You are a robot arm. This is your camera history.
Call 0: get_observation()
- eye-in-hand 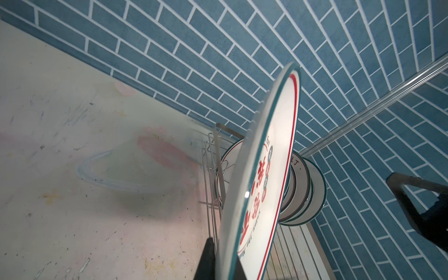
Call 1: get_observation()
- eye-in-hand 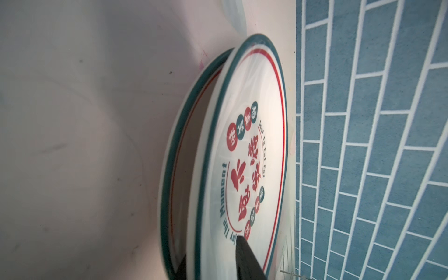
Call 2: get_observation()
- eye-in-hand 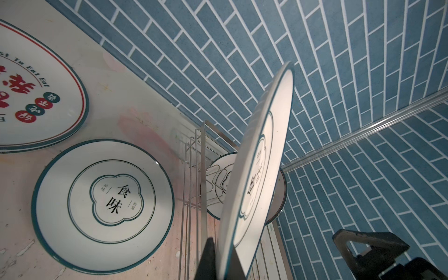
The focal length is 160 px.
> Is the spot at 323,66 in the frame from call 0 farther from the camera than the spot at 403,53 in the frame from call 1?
Yes.
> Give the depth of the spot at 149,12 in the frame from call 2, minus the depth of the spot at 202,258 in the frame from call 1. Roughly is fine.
31 cm.
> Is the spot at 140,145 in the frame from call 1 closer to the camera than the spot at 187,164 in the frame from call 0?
Yes.
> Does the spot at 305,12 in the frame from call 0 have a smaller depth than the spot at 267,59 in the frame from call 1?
No.
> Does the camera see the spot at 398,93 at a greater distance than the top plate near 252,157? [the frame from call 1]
Yes.
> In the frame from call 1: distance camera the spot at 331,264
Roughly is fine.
50 cm.
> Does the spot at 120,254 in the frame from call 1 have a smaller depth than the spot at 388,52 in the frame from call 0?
Yes.
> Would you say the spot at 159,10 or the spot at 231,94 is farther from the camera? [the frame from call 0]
The spot at 231,94.
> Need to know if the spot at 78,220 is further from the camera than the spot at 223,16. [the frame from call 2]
No.
